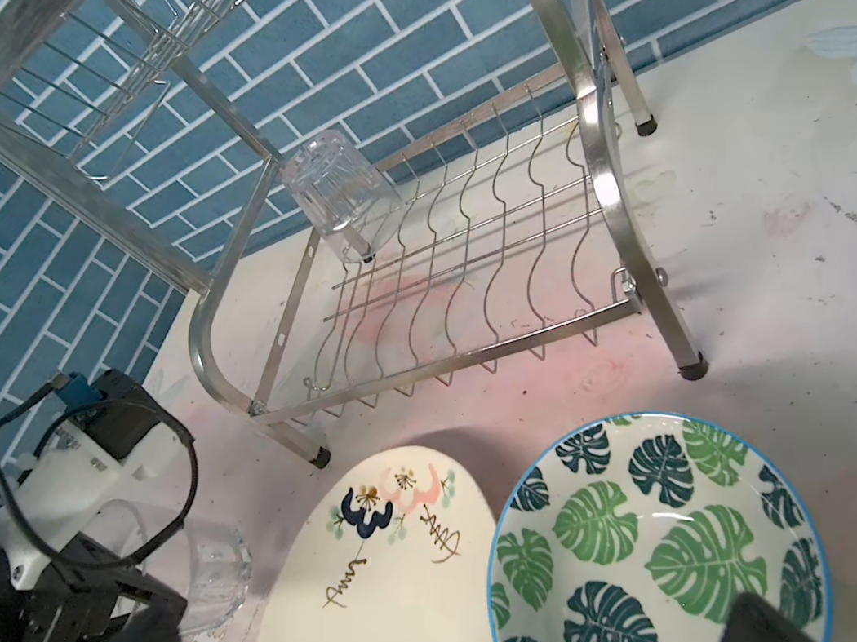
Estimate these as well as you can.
### For the part of the leaf-patterned bowl seen at column 650, row 521 to be kept by the crop, which half of the frame should be trimmed off, right or left?
Left.

### Would turning the camera left reduce the error in centring the leaf-patterned bowl seen at column 650, row 521?
No.

